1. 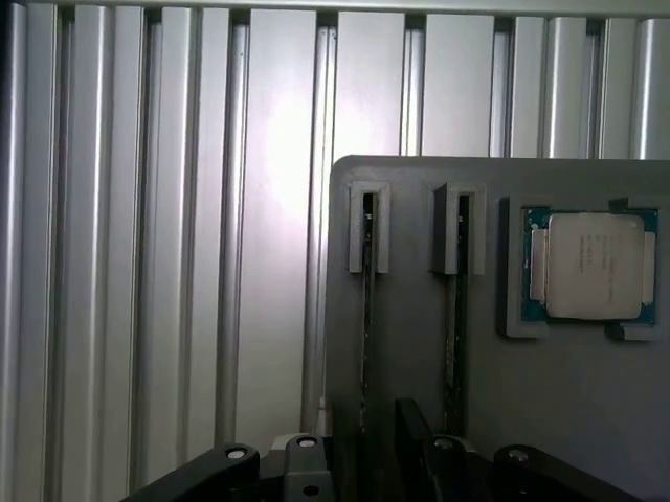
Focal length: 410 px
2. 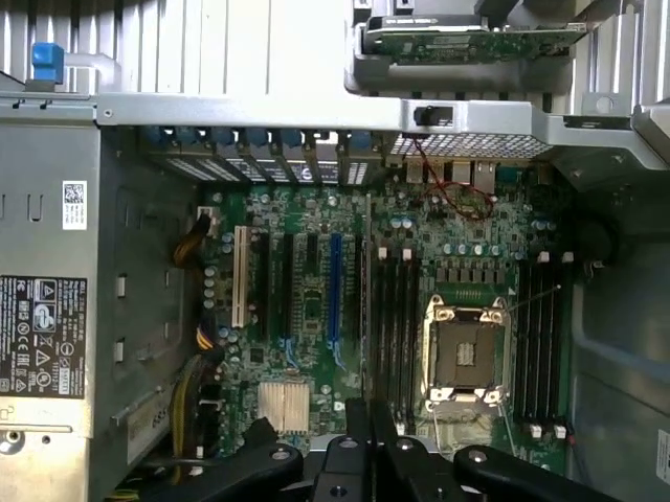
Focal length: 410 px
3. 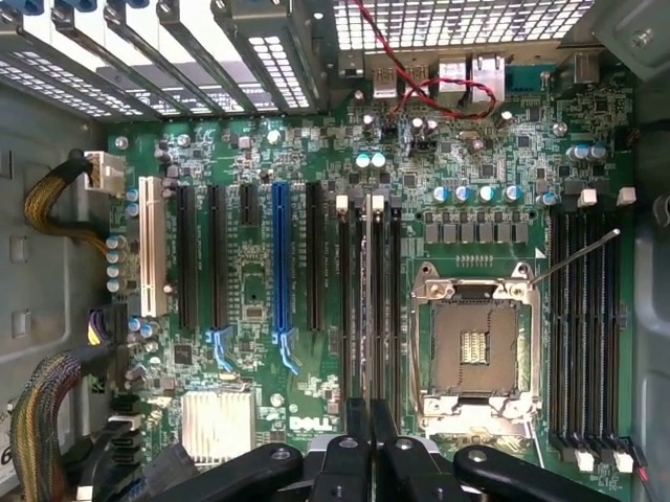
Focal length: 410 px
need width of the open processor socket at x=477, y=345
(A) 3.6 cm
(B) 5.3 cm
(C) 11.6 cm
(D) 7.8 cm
D
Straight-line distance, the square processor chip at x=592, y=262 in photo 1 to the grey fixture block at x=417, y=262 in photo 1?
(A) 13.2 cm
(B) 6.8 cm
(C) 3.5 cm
B
